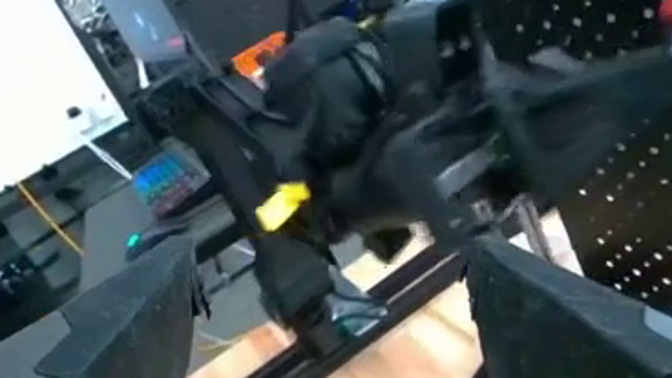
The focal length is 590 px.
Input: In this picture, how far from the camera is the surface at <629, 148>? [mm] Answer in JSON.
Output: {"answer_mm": 446}
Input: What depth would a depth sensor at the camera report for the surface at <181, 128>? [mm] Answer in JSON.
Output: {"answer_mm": 570}
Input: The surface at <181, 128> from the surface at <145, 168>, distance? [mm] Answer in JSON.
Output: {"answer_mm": 980}
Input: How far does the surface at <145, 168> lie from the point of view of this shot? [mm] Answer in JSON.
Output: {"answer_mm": 1489}
